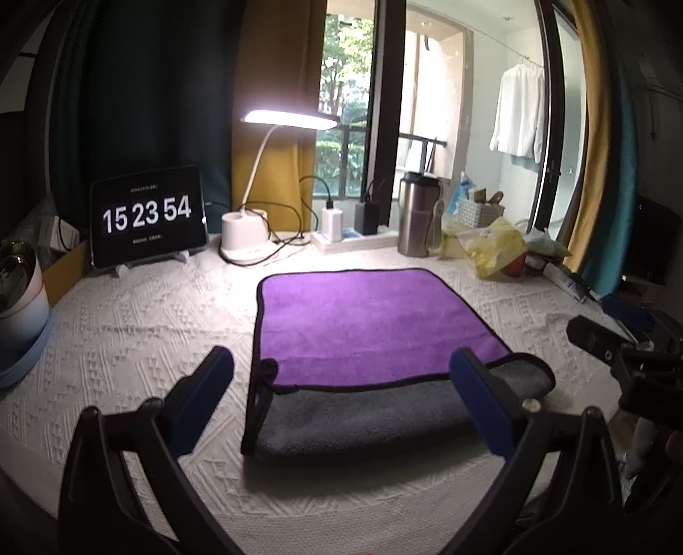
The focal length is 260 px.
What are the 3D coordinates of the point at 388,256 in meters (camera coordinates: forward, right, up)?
(0.521, 0.100, 0.039)

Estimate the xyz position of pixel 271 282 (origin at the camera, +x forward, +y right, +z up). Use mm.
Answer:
(386, -102, -10)

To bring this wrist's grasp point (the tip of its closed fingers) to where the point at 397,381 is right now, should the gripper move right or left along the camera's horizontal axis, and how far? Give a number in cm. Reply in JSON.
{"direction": "right", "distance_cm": 5.5}

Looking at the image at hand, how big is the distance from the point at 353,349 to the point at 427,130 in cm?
277.6

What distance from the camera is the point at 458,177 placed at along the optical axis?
85.27 inches

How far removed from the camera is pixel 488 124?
1.897 meters

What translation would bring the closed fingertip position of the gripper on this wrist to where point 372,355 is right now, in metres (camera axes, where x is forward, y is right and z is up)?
(0.134, 0.035, -0.049)

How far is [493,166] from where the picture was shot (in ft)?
7.045

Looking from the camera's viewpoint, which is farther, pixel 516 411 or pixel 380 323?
pixel 380 323

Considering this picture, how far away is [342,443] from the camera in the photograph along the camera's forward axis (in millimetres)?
155

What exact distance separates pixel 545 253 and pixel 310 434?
0.606m

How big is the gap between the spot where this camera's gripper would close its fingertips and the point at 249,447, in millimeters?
105

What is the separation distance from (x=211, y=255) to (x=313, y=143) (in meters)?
0.300

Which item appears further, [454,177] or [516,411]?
[454,177]

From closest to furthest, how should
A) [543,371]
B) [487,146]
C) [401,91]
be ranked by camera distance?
1. [543,371]
2. [401,91]
3. [487,146]

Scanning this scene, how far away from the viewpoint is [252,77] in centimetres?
36.0

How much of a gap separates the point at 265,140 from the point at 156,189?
0.790 feet

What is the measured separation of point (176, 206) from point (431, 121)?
266.5 cm

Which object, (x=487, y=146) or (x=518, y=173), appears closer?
(x=518, y=173)

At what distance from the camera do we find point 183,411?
0.064 metres

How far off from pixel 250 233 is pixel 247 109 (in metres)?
0.243

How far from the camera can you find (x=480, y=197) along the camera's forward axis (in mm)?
546

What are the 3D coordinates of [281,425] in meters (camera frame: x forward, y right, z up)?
(0.170, -0.043, -0.112)

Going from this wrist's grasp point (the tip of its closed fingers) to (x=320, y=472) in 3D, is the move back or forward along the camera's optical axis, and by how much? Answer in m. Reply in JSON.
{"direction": "forward", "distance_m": 0.021}

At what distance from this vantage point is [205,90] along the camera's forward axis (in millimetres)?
362

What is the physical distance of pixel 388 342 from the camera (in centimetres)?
28.5

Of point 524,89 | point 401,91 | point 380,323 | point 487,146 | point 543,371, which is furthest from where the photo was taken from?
point 487,146
